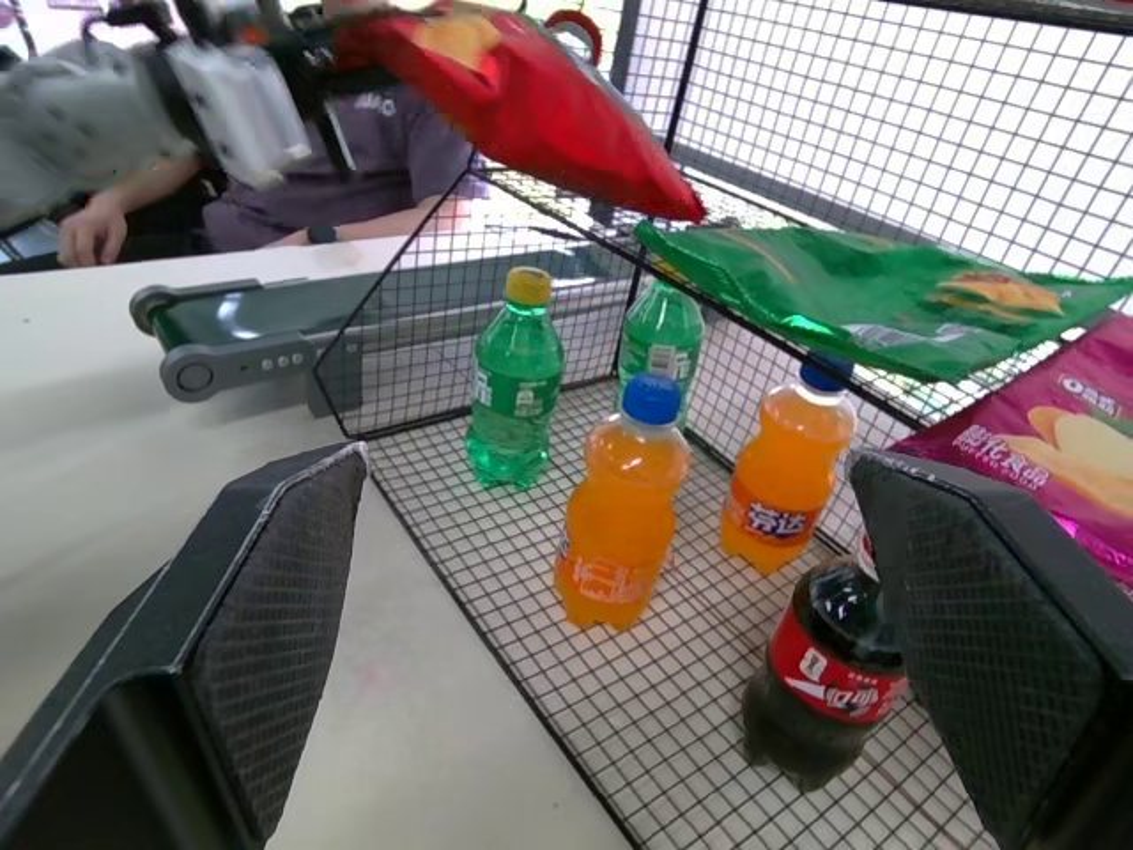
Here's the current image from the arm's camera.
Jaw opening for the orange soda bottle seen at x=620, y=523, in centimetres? Around 5.2 cm
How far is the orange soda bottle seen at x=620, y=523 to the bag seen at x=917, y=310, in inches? Around 6.6 in
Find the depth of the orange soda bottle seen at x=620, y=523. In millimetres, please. Around 359 mm
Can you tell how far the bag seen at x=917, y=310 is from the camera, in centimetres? Around 29.6 cm
